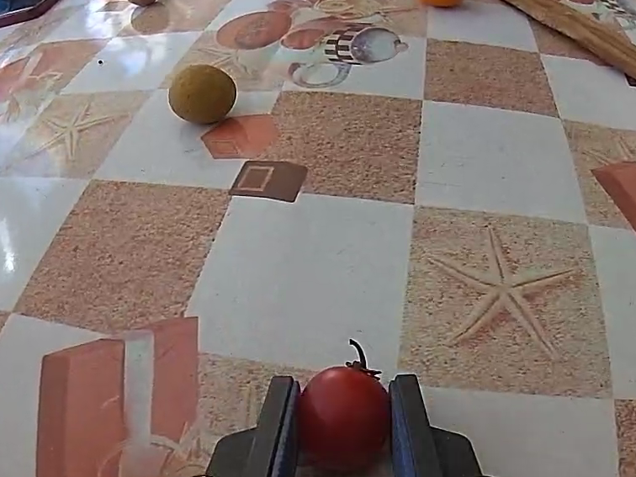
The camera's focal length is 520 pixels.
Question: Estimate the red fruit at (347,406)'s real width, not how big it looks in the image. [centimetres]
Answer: 2.3

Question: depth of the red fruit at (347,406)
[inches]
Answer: 4.3

